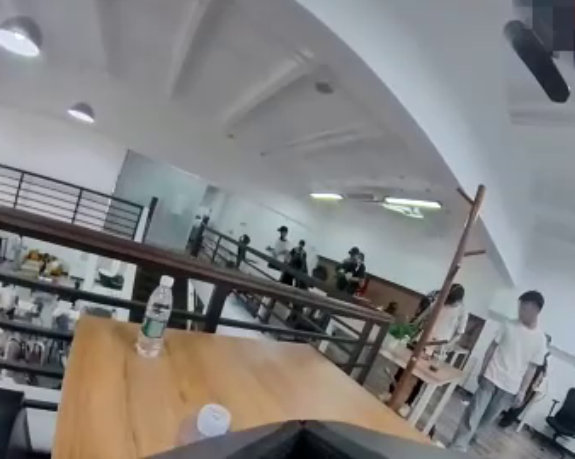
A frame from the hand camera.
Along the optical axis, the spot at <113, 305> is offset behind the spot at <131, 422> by 48 cm.
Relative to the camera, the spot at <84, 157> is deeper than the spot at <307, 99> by 91 cm.
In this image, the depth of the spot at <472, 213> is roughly 89 cm.
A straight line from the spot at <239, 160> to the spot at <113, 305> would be 578 cm long.
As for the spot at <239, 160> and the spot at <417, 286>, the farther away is the spot at <239, 160>.
